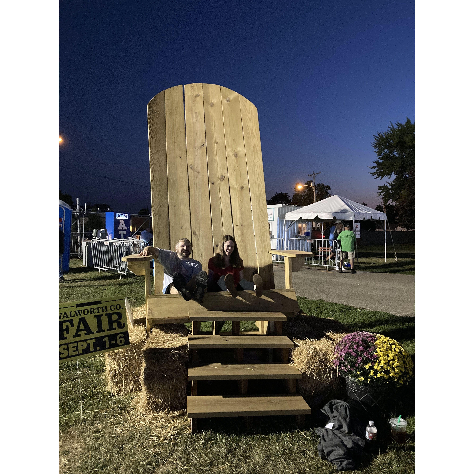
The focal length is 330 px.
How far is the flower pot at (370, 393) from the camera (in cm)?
248.8
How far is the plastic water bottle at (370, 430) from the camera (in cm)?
212.3
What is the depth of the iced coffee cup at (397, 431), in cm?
215.4
